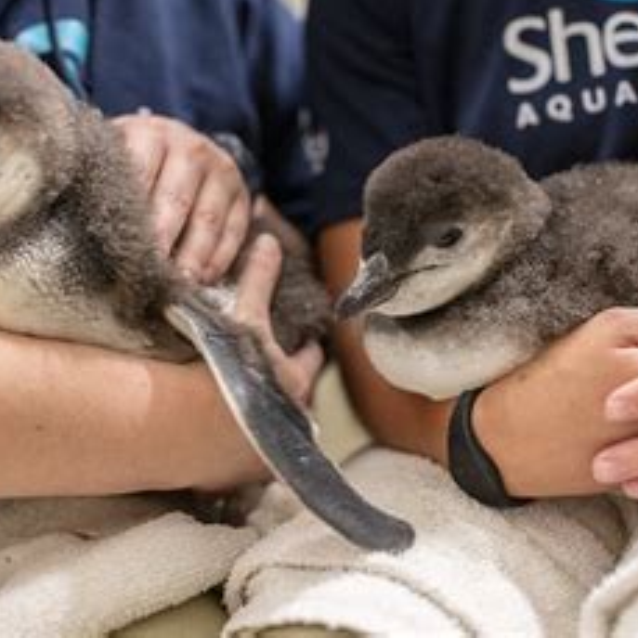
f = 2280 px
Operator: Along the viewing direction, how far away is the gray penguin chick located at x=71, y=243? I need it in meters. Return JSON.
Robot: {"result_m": 1.049}
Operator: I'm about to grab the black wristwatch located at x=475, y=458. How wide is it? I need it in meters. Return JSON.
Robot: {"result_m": 0.019}
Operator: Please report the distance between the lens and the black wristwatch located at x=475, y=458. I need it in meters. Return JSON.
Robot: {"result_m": 1.082}
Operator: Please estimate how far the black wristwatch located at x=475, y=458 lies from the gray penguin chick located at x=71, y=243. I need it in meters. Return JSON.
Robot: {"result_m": 0.216}
